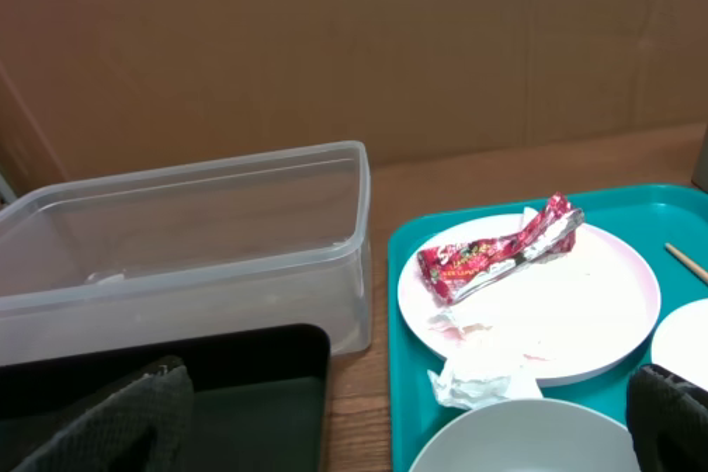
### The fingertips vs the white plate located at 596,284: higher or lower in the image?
lower

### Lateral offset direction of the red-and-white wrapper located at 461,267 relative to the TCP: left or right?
right

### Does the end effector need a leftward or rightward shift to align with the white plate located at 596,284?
right

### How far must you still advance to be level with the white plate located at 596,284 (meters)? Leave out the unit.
0.220

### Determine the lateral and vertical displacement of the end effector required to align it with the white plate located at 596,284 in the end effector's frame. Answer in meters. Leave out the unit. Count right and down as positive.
0.141, 0.124

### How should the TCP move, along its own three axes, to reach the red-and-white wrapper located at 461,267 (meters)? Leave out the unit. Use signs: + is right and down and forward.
0.039, 0.113, 0.228

